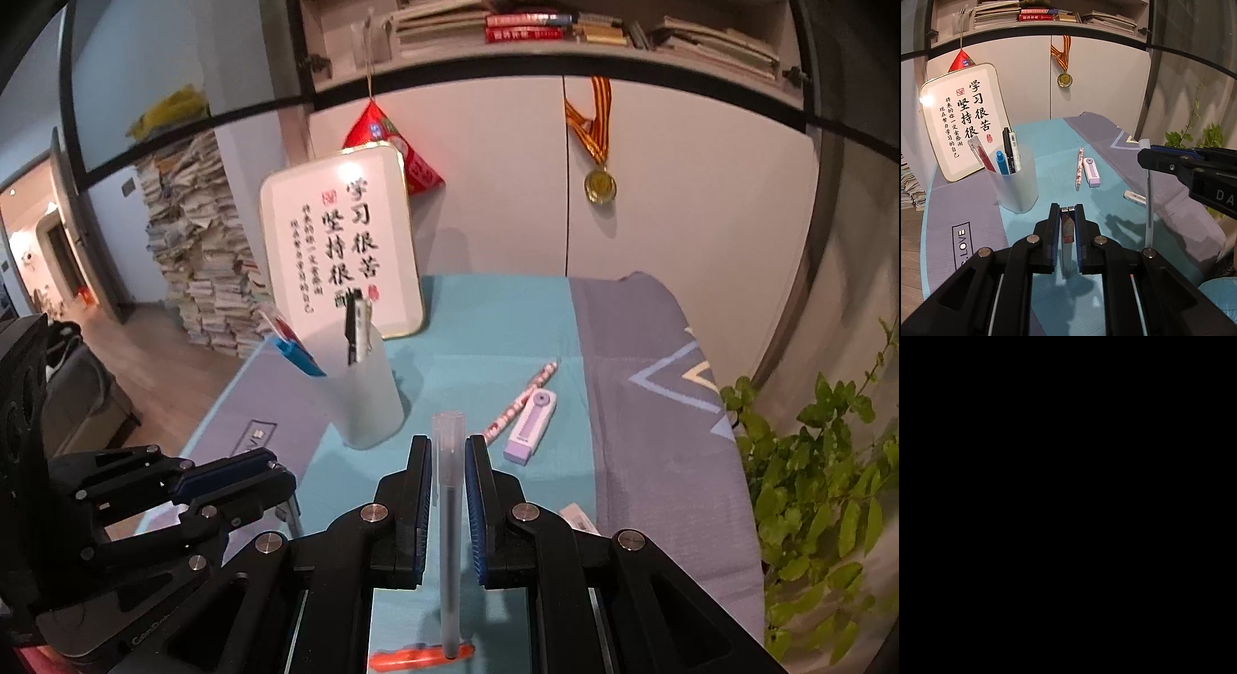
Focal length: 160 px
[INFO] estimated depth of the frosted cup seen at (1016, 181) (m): 0.204
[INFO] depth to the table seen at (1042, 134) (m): 0.443
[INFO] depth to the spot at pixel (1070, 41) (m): 0.482
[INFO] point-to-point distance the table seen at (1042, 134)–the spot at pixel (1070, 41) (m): 0.418
